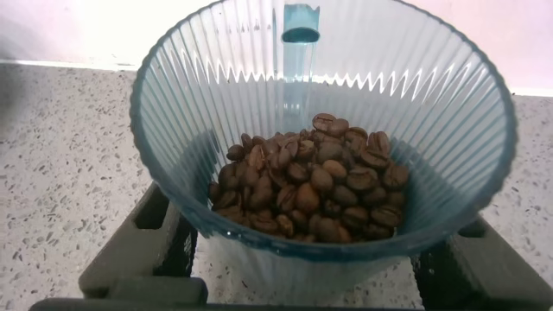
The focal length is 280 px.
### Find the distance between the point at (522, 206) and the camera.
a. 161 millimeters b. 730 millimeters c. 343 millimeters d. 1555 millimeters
a

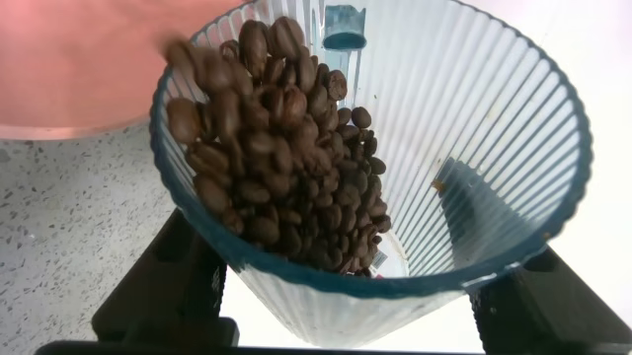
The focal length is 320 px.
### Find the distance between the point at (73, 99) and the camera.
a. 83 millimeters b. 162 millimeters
a

